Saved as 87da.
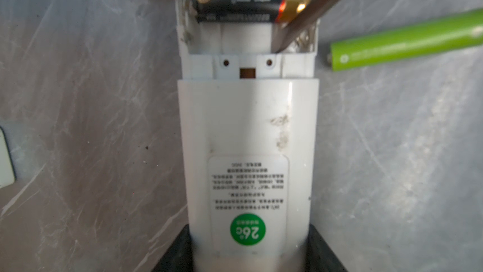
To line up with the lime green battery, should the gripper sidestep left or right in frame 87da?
Right
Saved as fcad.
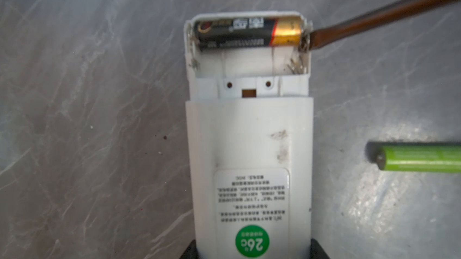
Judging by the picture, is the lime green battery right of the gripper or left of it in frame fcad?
Right
